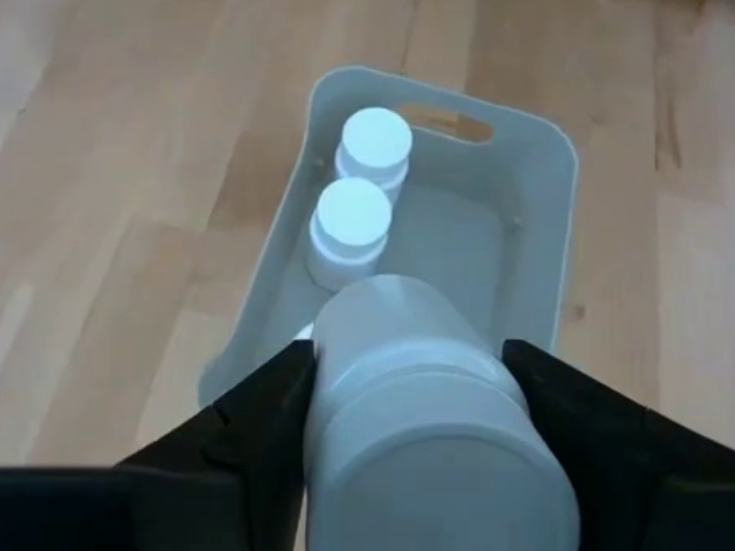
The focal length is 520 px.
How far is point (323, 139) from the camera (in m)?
0.311
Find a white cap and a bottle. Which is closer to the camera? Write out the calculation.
White cap: at (438, 482), depth: about 6.9 cm
Bottle: at (373, 152), depth: about 26.8 cm
Comparison: 6.9 < 26.8
Closer to the camera: white cap
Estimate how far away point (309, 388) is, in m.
0.093
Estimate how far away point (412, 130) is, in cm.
31.2
